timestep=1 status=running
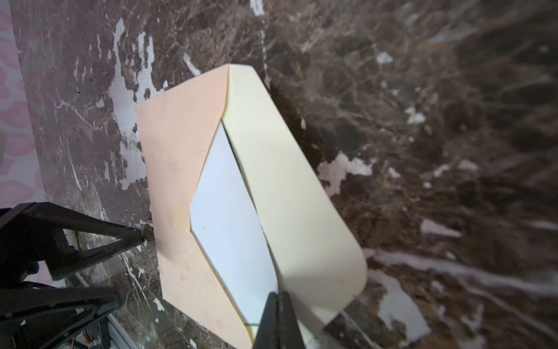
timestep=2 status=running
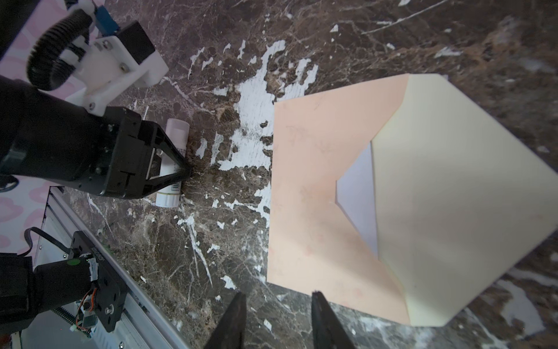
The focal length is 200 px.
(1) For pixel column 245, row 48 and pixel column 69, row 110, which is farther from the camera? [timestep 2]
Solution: Pixel column 245, row 48.
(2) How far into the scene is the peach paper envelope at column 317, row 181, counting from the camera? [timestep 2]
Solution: 16.7 centimeters.
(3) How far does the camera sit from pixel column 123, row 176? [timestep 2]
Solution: 15.4 centimeters.
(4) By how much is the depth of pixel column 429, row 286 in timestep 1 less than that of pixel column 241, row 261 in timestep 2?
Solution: 13.2 centimeters.
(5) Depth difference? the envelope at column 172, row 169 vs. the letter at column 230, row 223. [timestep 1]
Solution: 2.5 centimeters.
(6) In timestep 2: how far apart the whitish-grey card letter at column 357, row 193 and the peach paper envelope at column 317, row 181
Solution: 3.4 centimeters.
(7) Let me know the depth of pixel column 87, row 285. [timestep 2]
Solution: 30.6 centimeters.
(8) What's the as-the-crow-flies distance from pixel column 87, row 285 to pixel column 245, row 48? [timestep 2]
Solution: 40.4 centimeters.
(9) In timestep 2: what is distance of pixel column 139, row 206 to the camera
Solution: 29.5 centimeters.
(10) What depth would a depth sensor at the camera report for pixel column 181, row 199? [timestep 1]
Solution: 13.8 centimeters.
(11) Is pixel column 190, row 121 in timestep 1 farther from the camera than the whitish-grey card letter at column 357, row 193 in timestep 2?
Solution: No.
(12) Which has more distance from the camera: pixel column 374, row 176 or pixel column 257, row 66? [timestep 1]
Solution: Pixel column 257, row 66.
